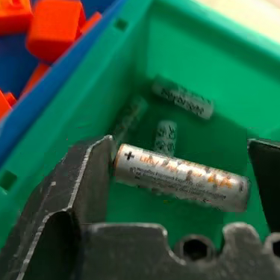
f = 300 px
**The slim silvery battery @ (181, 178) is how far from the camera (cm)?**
11.1

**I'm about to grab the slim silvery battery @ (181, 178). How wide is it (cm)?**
1.5

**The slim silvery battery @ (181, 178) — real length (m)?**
0.051

